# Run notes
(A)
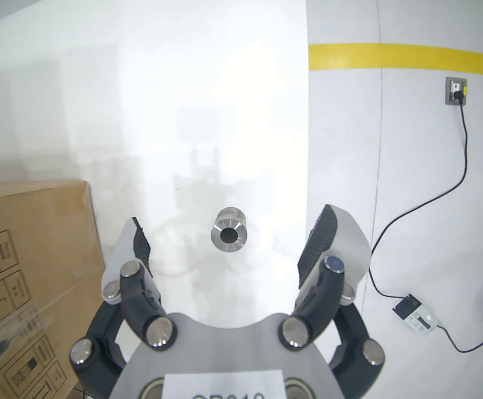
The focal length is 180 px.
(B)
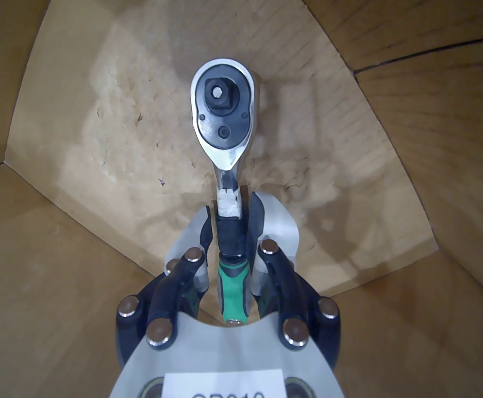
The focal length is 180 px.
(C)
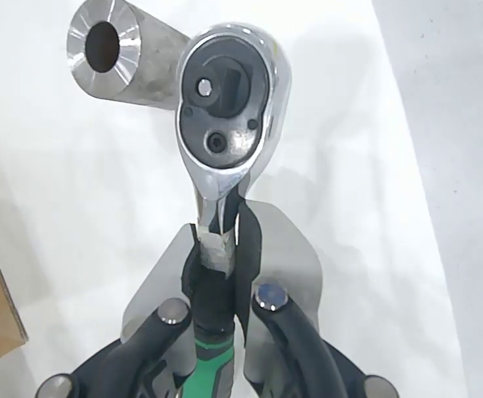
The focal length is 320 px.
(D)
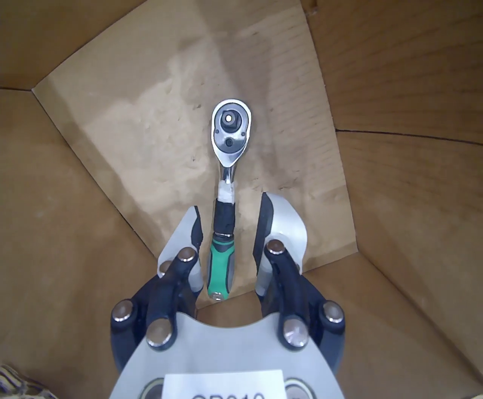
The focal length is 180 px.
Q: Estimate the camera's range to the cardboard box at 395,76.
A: Close to 82 mm.
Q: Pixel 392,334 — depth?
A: Looks like 138 mm.
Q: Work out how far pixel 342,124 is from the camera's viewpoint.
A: 141 mm from the camera.
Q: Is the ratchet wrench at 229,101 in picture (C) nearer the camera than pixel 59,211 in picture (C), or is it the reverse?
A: Looks like the ratchet wrench at 229,101 in picture (C).
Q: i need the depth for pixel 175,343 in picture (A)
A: Approximately 56 mm.
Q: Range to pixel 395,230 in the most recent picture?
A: Pixel 395,230 in the most recent picture sits about 133 mm away.
